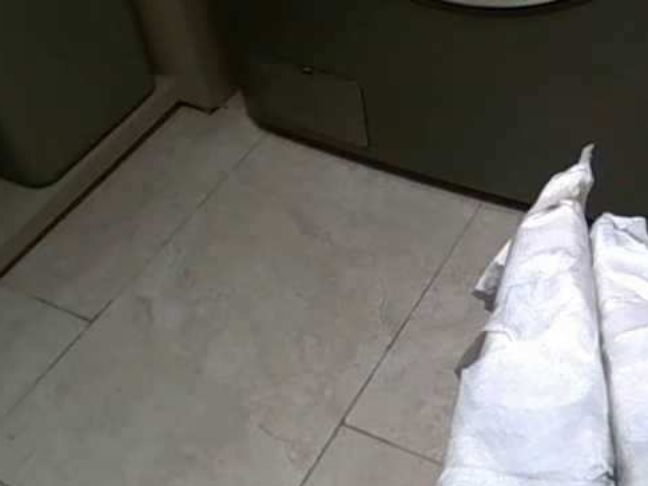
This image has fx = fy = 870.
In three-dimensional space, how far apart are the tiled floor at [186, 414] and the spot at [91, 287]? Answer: 233mm
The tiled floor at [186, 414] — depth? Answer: 1013mm
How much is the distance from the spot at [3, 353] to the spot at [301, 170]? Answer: 424mm
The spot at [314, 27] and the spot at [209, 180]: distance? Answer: 281mm
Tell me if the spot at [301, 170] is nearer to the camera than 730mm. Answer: no
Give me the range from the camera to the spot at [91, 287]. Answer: 1157mm
